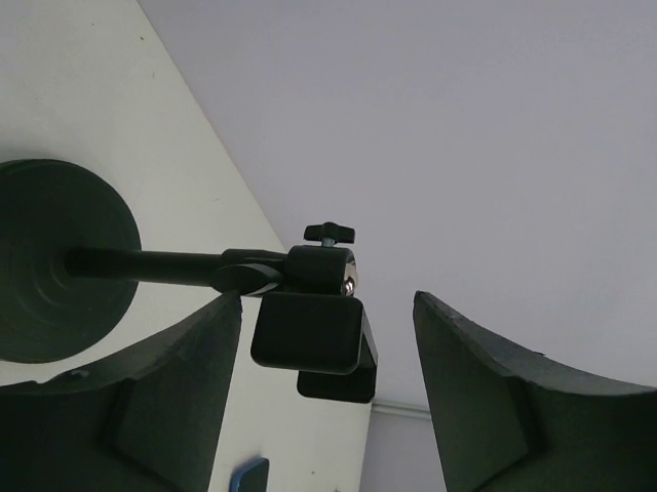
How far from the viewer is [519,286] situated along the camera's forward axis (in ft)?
1.62

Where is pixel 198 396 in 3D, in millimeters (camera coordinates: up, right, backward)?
(-36, -33, -101)

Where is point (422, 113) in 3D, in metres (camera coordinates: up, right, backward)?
(0.109, 0.071, -0.313)

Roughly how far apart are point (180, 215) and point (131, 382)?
291mm

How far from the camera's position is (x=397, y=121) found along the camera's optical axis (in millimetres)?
325

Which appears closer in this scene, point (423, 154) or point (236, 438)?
point (423, 154)

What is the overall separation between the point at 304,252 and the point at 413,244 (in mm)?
314

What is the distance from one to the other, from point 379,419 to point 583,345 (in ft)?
2.13

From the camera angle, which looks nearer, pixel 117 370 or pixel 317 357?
pixel 117 370

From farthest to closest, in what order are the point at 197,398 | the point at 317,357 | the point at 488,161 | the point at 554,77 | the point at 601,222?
the point at 601,222, the point at 488,161, the point at 554,77, the point at 317,357, the point at 197,398

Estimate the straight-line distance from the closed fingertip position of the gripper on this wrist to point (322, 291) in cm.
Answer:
1.2

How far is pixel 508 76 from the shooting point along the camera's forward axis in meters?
0.28

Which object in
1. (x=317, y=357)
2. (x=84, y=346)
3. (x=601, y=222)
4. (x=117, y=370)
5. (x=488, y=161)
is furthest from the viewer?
(x=601, y=222)

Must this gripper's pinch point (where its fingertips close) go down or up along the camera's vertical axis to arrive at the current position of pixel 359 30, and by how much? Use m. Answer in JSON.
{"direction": "up", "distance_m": 0.166}

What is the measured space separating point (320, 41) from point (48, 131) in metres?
0.18

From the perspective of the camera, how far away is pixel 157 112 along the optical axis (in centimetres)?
31.0

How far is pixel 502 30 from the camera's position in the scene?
0.25 m

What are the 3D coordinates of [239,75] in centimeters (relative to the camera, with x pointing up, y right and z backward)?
(14.0, -7.2, -31.6)

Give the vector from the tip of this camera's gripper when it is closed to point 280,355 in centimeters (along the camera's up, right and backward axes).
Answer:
(-1.6, -1.5, 1.8)

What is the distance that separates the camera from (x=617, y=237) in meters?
0.39

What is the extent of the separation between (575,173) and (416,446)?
91.5 centimetres

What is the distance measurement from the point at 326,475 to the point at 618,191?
25.40 inches

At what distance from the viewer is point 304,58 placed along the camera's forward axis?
293mm

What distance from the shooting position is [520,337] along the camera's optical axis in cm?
61.0

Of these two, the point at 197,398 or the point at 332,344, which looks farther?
the point at 332,344

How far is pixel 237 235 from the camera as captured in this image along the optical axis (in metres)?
0.42

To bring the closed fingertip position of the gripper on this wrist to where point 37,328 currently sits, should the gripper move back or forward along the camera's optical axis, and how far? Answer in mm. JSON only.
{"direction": "forward", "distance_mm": 65}
